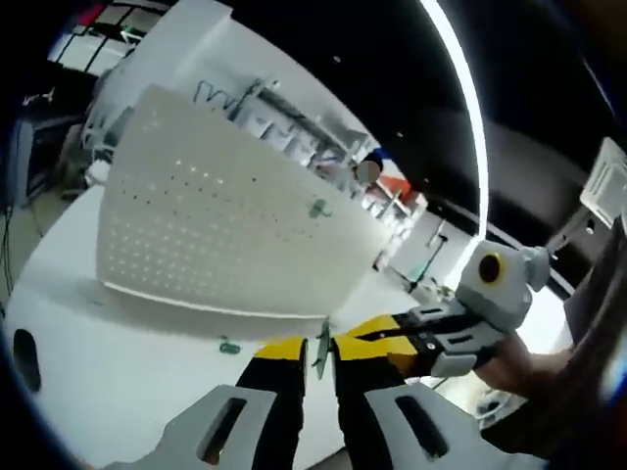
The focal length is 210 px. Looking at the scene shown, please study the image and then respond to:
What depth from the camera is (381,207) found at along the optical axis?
12.527 ft

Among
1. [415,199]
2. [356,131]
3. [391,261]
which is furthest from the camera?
[391,261]

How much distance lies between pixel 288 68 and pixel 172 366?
3.17 meters

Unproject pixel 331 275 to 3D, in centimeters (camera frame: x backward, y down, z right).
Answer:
(-58.3, 10.2, 4.2)

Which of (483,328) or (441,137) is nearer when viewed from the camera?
(483,328)

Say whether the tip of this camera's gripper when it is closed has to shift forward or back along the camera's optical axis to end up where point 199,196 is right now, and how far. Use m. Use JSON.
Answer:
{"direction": "forward", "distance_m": 0.170}

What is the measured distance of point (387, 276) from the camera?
2.10 meters

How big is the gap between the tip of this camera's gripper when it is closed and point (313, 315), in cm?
55.8

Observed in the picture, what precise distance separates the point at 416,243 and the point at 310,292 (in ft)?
16.90

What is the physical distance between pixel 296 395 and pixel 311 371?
439mm

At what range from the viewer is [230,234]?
0.36 metres

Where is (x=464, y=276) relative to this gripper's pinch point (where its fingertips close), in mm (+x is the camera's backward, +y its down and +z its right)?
(-30, -16, 139)

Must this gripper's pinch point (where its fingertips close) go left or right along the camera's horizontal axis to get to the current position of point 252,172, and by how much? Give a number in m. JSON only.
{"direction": "left", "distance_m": 0.105}

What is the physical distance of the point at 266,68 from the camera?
1.98 metres

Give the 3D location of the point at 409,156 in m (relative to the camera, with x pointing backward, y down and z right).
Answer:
(-3.418, -1.567, 1.756)

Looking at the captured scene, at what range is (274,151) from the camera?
0.33 metres

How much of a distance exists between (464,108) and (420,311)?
101.82 inches

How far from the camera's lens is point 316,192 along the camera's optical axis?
0.41 meters

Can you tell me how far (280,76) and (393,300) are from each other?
2.93 m

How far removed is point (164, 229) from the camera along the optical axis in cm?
28.3

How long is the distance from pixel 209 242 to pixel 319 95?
309.5 centimetres

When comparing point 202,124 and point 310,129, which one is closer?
point 202,124

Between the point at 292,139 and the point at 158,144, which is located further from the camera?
the point at 292,139

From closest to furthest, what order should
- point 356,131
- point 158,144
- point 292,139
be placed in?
point 158,144 → point 292,139 → point 356,131

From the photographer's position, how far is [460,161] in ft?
8.32

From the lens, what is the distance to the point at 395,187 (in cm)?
424.1

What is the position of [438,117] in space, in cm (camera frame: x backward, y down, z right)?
(-197.2, -155.6, 154.6)
